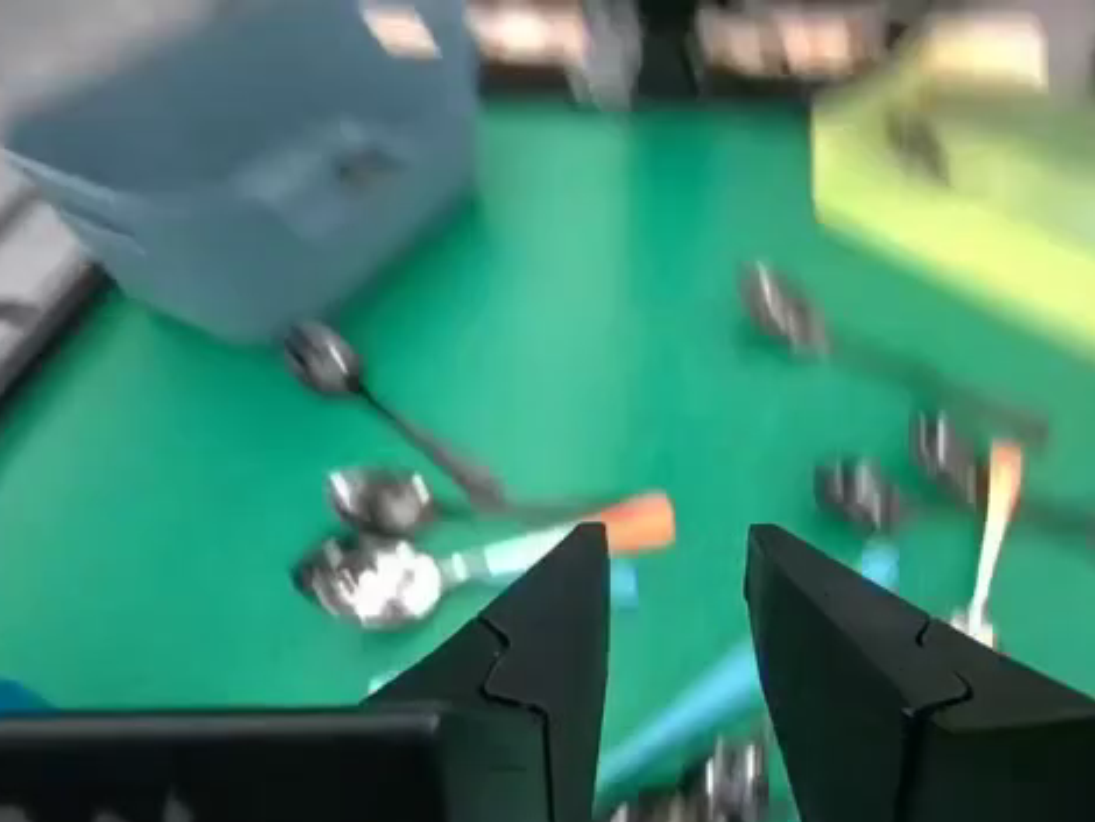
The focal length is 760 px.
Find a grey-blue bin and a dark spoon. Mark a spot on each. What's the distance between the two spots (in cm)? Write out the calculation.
Grey-blue bin: at (241, 166), depth ≈ 55.6 cm
Dark spoon: at (325, 359), depth ≈ 43.9 cm
Offset in the image plane ≈ 18.8 cm
Depth offset = 55.6 - 43.9 = 11.7 cm
Distance = √(offset in the image plane² + depth offset²) = √(18.8² + 11.7²) = 22.1 cm
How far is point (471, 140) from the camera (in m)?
0.534
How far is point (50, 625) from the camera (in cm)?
35.2
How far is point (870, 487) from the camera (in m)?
0.379
